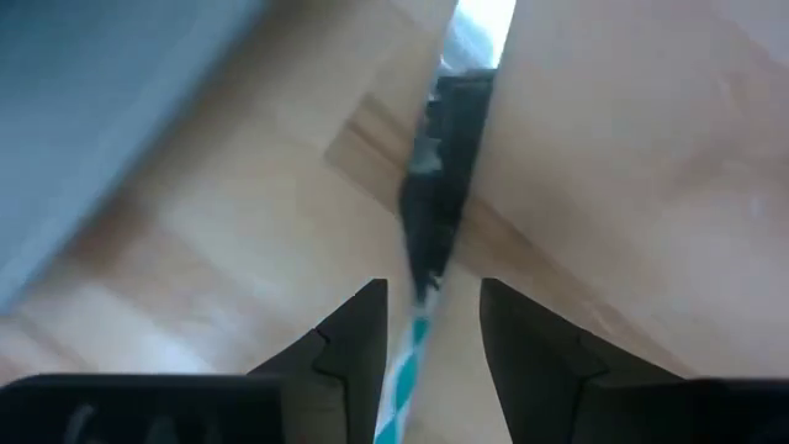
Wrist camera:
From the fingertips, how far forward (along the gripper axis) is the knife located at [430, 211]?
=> 0.017 metres
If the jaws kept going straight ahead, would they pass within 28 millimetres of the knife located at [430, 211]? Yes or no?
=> Yes
